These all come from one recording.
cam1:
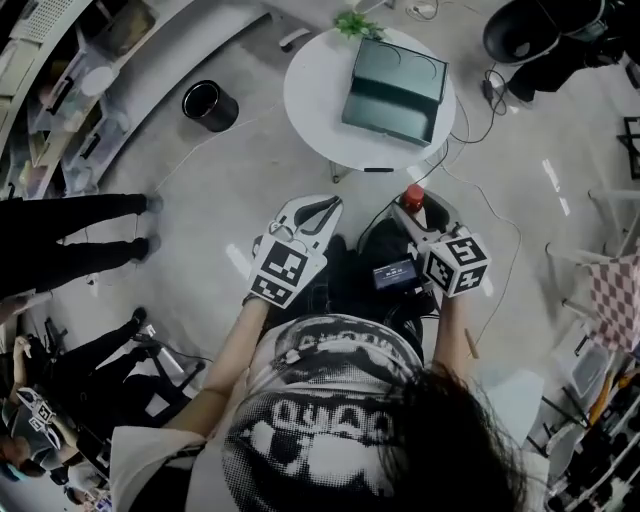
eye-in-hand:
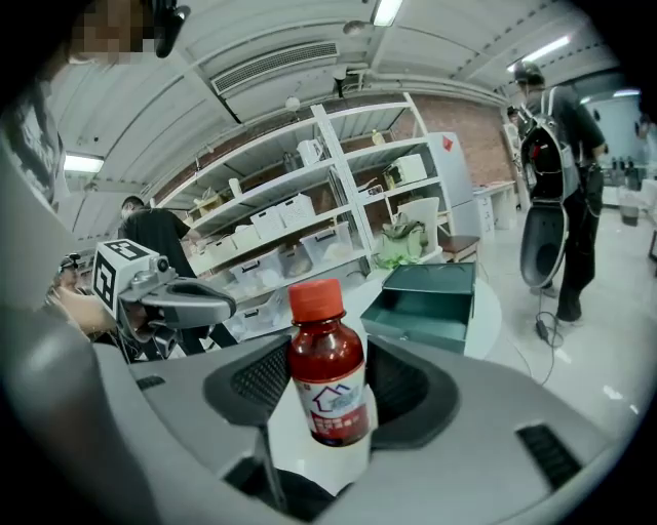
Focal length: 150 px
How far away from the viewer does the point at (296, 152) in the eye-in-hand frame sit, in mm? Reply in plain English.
The camera sees the point at (296, 152) in the eye-in-hand frame at a depth of 1587 millimetres.
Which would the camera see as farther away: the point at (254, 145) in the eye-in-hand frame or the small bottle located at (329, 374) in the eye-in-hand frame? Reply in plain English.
Of the point at (254, 145) in the eye-in-hand frame and the small bottle located at (329, 374) in the eye-in-hand frame, the more remote from the camera is the point at (254, 145) in the eye-in-hand frame.
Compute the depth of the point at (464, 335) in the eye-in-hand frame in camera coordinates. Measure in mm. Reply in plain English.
The range from the camera to the point at (464, 335) in the eye-in-hand frame is 240 millimetres.
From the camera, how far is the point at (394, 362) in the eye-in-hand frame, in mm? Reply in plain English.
From the lens, the point at (394, 362) in the eye-in-hand frame is about 69 millimetres away.
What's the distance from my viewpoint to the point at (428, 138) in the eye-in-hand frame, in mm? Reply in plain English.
The scene depth at the point at (428, 138) in the eye-in-hand frame is 1147 millimetres.
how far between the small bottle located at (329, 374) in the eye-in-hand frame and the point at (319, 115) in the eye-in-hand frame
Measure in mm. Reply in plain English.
The direct distance between the small bottle located at (329, 374) in the eye-in-hand frame and the point at (319, 115) in the eye-in-hand frame works out to 1664 millimetres.
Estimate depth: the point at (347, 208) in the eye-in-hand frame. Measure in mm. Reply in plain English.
Along the camera's viewing axis, the point at (347, 208) in the eye-in-hand frame is 1271 millimetres out.
